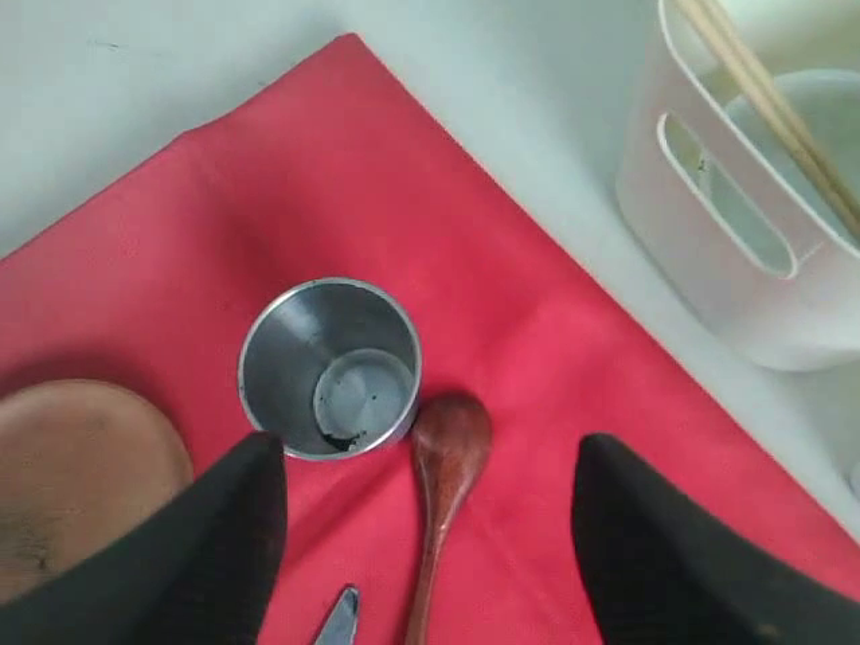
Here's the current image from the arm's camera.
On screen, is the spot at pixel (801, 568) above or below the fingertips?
Below.
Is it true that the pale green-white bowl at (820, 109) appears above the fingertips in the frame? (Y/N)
Y.
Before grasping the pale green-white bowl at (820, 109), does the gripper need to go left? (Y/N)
N.
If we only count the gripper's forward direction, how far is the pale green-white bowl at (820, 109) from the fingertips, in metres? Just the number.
0.242
